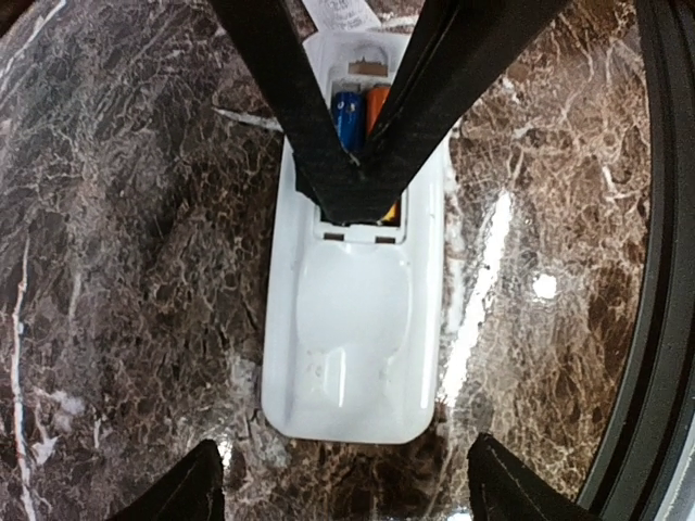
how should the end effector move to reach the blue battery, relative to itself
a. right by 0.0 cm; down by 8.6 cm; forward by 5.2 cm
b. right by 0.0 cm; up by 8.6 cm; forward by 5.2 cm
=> b
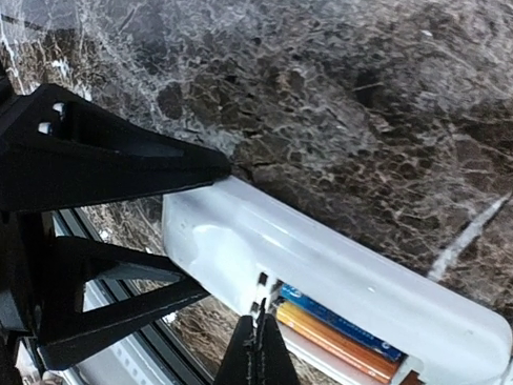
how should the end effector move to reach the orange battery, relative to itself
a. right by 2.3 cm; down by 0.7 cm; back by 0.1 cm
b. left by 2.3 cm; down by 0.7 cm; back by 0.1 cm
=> a
